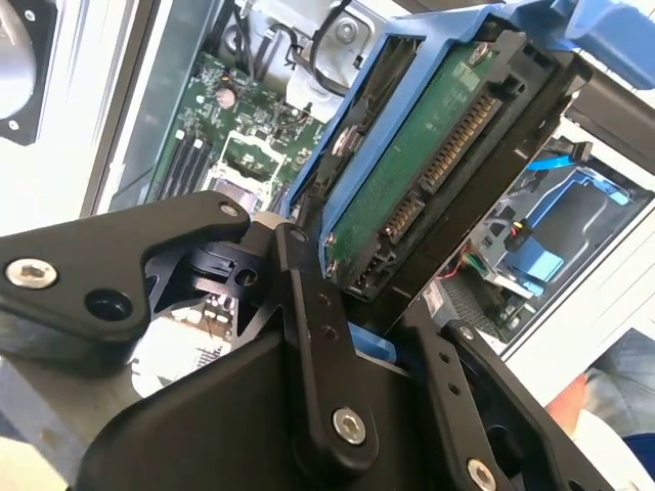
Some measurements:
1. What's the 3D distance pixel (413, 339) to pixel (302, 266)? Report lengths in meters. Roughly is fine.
~0.03 meters.
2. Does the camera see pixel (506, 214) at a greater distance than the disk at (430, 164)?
Yes.
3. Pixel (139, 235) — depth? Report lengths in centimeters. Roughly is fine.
~8 centimeters.
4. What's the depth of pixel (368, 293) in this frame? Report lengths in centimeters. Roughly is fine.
~11 centimeters.
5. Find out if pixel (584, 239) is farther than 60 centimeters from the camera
No.
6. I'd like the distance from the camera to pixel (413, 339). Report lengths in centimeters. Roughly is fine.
~10 centimeters.
